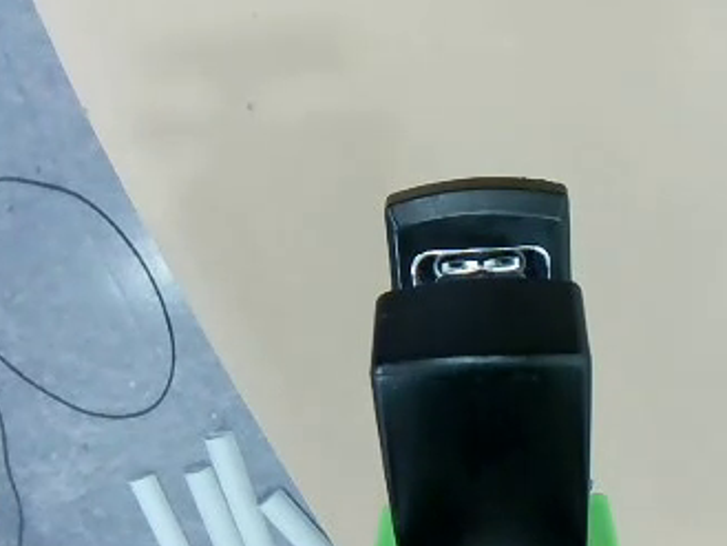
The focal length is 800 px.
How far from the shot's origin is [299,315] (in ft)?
1.250

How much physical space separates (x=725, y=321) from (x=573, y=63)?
142 millimetres

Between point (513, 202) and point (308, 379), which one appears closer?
point (513, 202)

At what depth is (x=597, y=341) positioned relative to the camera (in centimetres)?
36.3

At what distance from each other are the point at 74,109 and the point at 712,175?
1.210 metres

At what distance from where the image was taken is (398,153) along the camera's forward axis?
13.88 inches

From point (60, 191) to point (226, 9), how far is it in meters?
1.124

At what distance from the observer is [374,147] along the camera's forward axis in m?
0.353

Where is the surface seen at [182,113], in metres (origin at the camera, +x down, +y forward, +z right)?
(-0.074, 0.362, -0.085)

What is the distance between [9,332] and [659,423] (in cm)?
138.0

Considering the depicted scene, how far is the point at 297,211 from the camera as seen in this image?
367 mm

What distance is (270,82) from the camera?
35.2cm

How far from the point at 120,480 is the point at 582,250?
1.378 m

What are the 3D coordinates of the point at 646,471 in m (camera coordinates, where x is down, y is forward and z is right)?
(0.101, 0.378, 0.143)

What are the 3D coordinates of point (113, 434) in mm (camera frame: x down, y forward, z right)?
(307, 1491, -494)

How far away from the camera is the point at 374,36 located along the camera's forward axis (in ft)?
1.113

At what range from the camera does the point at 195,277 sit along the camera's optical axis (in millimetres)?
383

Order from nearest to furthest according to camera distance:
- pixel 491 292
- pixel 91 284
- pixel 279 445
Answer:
pixel 491 292 → pixel 279 445 → pixel 91 284

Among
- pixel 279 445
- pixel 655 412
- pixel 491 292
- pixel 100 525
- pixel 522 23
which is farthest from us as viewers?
pixel 100 525

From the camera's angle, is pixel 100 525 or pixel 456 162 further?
pixel 100 525

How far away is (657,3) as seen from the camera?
12.44 inches

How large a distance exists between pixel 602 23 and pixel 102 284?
1230mm

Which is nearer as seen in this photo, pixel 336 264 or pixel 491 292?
pixel 491 292
